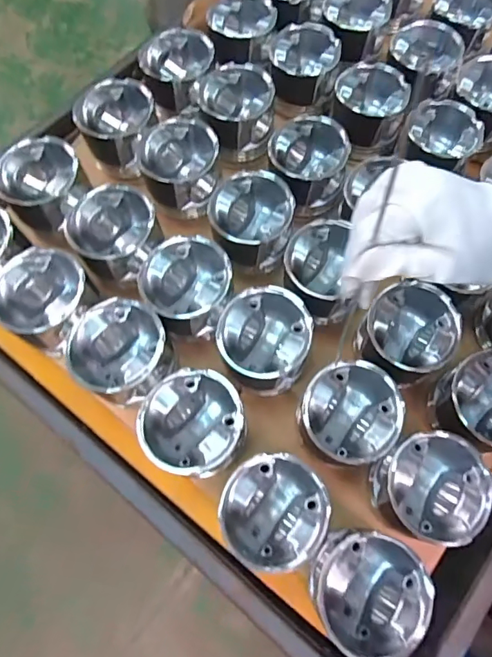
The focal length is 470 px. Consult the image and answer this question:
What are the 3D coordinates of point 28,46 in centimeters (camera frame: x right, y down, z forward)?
(-69.9, -91.6, 156.8)

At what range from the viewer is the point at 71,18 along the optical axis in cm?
159.5

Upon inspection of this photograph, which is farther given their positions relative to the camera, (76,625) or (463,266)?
(76,625)

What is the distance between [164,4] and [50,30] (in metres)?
0.418

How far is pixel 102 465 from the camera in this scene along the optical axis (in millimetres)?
502

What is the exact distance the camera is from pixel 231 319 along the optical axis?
47.7 cm

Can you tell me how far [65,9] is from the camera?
5.229 feet

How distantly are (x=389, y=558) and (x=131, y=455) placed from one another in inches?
10.85

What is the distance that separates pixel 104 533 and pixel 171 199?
0.840m

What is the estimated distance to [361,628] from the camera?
41.0 centimetres

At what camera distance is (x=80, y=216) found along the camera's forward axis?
1.736ft

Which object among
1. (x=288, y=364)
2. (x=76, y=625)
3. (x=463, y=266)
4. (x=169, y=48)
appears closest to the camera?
(x=463, y=266)

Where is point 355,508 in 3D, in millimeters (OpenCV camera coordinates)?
(113, 183, 480)

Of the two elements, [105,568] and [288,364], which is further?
[105,568]

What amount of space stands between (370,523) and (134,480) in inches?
9.63

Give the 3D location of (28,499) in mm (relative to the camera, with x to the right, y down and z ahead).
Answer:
(-484, 383, 1109)

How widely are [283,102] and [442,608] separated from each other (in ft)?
2.025

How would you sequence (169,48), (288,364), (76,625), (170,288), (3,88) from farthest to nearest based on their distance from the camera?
(3,88) → (76,625) → (169,48) → (170,288) → (288,364)

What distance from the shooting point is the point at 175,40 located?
60.9 centimetres

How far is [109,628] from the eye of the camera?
3.331 feet

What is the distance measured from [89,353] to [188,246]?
0.148 metres

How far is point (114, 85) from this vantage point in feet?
1.904

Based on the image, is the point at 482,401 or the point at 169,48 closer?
the point at 482,401
